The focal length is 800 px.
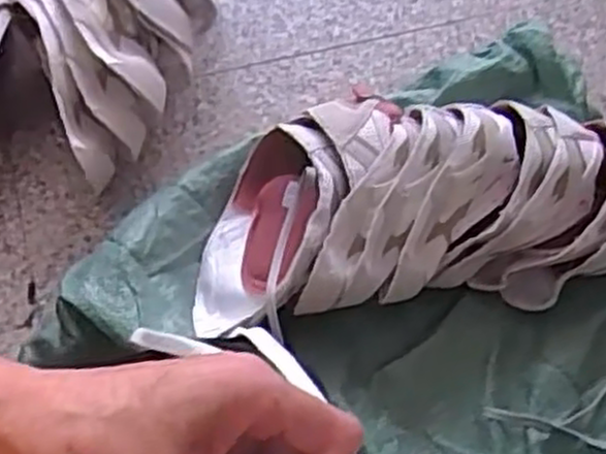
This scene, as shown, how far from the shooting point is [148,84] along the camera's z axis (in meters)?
0.740

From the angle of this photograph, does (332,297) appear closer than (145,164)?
Yes

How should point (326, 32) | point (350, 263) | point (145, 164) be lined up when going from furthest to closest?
1. point (326, 32)
2. point (145, 164)
3. point (350, 263)

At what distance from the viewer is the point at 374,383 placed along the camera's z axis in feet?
2.341

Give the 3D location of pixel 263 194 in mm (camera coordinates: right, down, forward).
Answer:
(-36, -30, 738)

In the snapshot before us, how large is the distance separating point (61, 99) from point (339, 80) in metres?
0.288

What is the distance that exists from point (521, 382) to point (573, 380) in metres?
0.046

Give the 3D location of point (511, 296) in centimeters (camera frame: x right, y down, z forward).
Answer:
(19.2, 6.4, 73.3)

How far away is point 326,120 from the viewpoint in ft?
2.292

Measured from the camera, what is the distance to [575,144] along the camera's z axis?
0.705 meters

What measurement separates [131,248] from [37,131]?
0.199m

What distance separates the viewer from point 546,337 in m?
0.724

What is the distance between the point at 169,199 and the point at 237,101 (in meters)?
0.157

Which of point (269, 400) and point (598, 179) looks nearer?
point (269, 400)

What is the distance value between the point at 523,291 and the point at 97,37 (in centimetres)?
44.5

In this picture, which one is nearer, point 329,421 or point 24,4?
point 329,421

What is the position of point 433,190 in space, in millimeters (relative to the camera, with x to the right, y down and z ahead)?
(109, -31, 670)

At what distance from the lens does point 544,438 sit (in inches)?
27.26

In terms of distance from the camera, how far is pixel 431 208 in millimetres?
677

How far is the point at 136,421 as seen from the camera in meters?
0.255

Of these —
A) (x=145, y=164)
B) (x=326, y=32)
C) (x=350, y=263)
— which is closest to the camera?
(x=350, y=263)

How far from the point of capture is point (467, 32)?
0.887m

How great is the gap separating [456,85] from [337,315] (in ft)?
0.868
